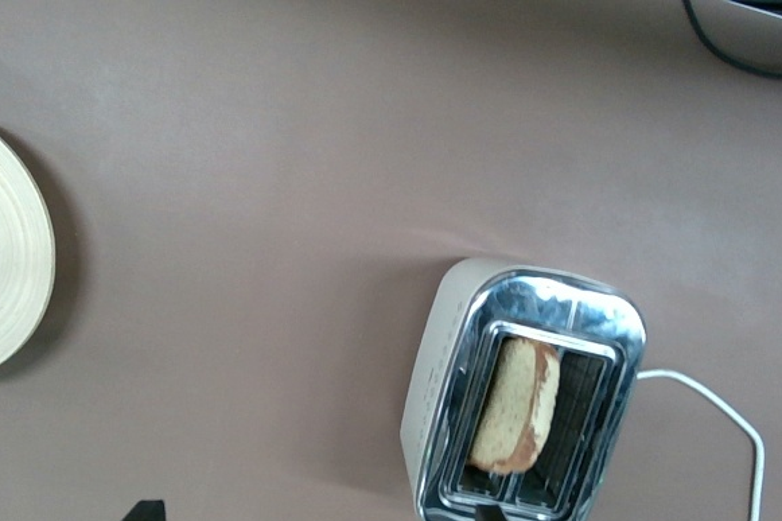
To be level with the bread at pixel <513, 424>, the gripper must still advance 217 millimeters.
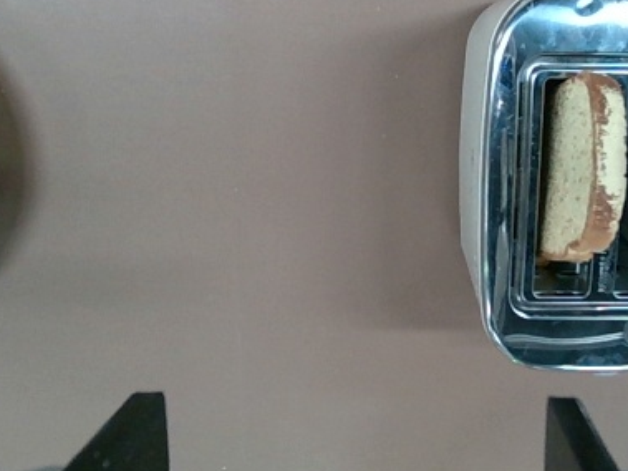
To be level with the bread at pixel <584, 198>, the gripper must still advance 185 millimeters.
